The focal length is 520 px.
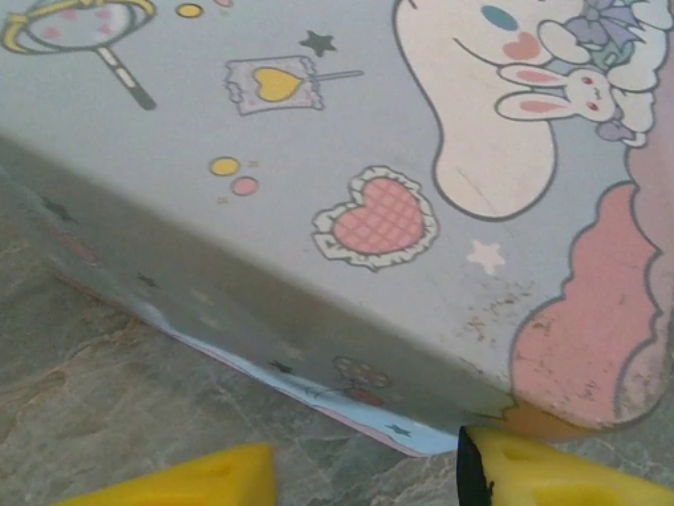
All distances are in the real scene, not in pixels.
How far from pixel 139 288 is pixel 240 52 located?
2.08 inches

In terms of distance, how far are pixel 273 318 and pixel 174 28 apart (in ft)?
0.157

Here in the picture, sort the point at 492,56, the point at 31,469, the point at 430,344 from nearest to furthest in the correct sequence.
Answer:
the point at 430,344
the point at 492,56
the point at 31,469

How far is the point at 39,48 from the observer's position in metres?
0.076

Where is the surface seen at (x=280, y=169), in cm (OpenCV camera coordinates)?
(-0.8, -1.2, 7.6)

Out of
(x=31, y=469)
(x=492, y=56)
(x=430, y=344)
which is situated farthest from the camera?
(x=31, y=469)

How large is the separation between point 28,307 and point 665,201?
0.479 feet

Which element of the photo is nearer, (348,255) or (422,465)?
(348,255)

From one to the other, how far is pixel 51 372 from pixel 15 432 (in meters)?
0.015

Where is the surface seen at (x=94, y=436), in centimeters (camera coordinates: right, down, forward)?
(-5.7, 4.4, 12.5)

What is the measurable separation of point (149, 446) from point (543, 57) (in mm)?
123

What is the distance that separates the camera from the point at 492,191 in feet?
0.274

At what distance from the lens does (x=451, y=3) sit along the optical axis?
10.2 centimetres

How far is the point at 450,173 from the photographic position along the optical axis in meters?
0.084

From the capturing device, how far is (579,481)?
0.065 m

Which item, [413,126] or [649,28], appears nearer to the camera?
[413,126]

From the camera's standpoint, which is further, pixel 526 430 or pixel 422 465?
pixel 422 465

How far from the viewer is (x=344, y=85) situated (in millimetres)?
86

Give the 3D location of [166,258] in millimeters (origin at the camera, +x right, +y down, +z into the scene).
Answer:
(-27, 1, 84)

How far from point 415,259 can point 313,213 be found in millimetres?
16

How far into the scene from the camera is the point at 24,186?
0.085 m

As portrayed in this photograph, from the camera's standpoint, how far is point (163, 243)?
0.079 metres

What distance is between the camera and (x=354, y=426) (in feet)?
0.443
